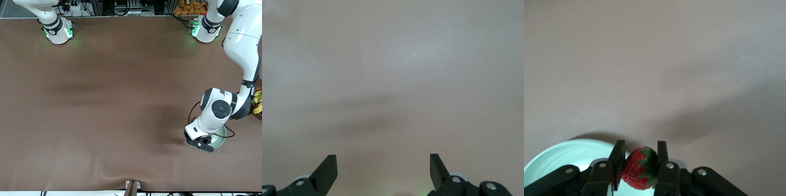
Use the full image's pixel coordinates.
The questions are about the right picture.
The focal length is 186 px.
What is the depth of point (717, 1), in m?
0.245
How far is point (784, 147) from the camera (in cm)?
22.7
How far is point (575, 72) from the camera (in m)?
0.257
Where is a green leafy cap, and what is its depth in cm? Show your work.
Location: (651, 163)
Opposite edges: (647, 147), (647, 185)
Size in pixels = 185 − 147 = 38 px
True size ≈ 2.8 cm
Depth = focal length × true size / size in pixels = 186 × 2.8 / 38 = 13.7 cm
